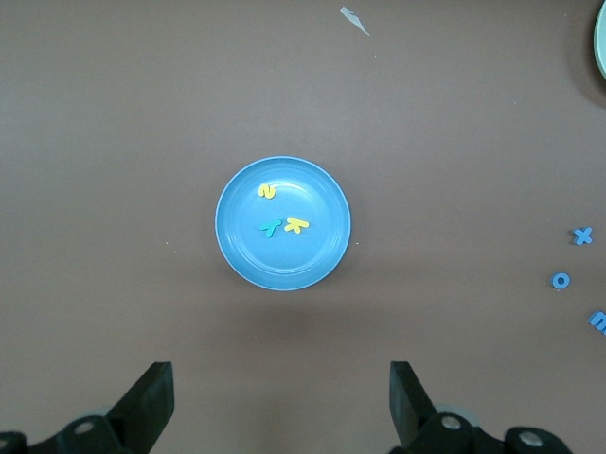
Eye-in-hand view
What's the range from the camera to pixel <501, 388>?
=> Pixel <501, 388> sits about 58.2 cm away.
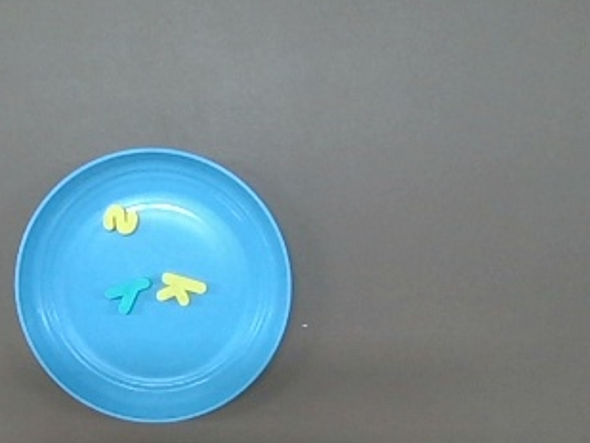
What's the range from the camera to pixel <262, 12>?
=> Pixel <262, 12> sits about 54.6 cm away.
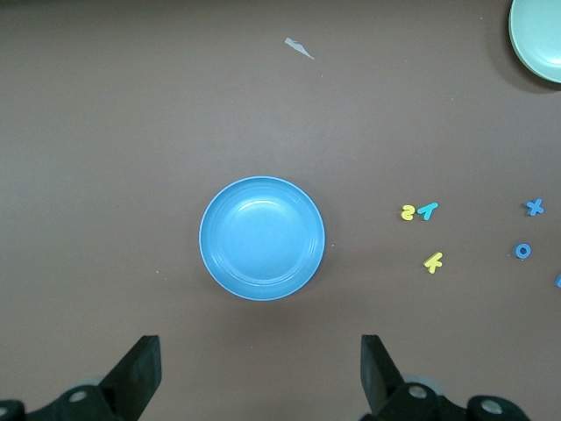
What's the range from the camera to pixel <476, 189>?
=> Pixel <476, 189> sits about 55.4 cm away.
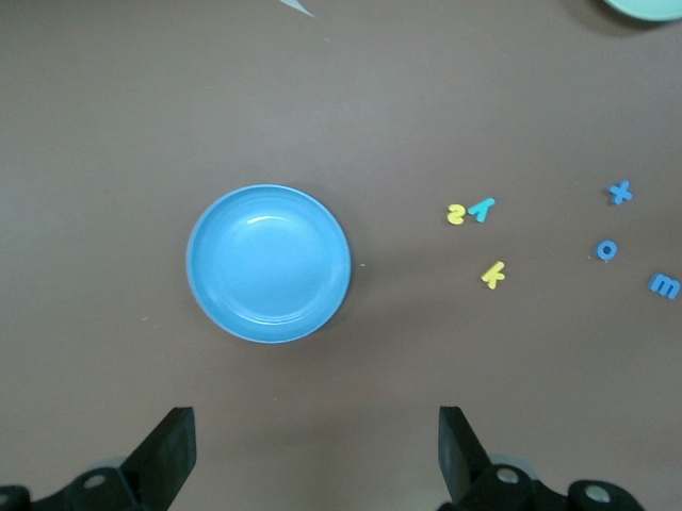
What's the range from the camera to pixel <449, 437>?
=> Pixel <449, 437> sits about 13.3 cm away.
